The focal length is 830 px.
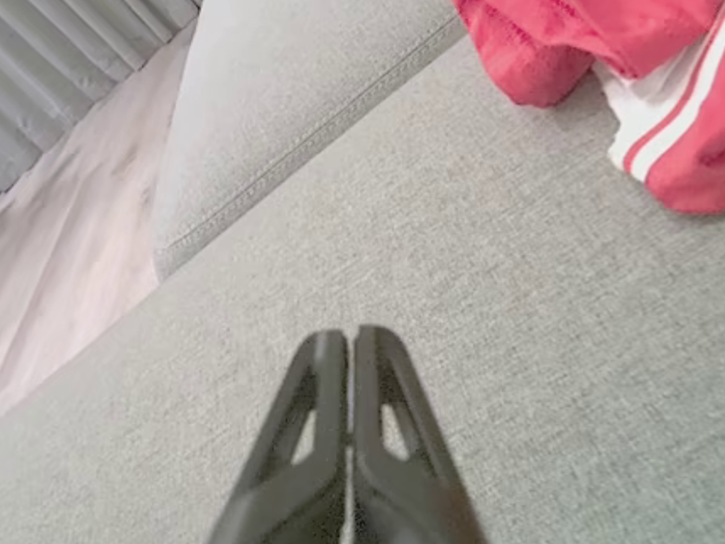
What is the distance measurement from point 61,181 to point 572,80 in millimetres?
2974

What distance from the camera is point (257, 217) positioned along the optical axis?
0.43 metres

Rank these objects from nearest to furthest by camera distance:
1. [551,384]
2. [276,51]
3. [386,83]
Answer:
[551,384]
[386,83]
[276,51]

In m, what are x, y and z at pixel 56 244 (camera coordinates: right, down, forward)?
(-0.895, -0.082, 2.412)

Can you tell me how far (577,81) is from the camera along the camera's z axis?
0.930 ft

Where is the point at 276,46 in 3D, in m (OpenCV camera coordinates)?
(-0.072, -0.188, 0.696)

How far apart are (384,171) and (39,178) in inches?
132.76

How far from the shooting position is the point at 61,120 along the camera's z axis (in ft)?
12.29

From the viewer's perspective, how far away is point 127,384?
367 millimetres

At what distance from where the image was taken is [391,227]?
305mm

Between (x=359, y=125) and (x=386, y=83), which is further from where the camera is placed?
(x=386, y=83)

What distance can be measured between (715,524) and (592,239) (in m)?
0.09

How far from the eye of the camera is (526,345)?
0.22 m

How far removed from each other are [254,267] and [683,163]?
0.21 m

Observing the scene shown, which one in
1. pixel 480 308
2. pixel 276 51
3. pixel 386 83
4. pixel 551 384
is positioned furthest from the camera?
pixel 276 51

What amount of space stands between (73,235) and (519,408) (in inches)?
90.19

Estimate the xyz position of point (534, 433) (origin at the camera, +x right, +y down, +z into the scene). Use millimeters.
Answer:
(41, 38, 197)

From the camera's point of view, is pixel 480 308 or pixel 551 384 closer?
pixel 551 384

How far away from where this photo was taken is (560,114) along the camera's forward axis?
0.937 feet

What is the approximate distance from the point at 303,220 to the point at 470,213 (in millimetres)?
111

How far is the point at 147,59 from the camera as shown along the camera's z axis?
3631 millimetres

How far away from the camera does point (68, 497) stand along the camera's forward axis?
12.94 inches
